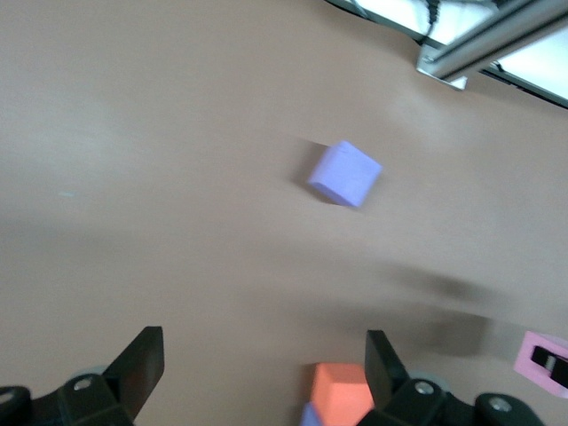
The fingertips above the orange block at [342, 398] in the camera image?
Yes.
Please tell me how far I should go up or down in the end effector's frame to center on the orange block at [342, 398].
Down 7.7 in.
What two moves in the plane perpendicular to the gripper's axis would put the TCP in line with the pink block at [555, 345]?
Right 13.2 in, down 4.6 in.
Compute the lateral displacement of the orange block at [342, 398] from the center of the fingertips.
Right 3.2 in.
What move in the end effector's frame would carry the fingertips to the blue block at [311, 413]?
Right 1.7 in, down 9.4 in, forward 11.6 in.
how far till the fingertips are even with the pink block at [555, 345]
9.5 in.
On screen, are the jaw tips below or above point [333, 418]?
Above.
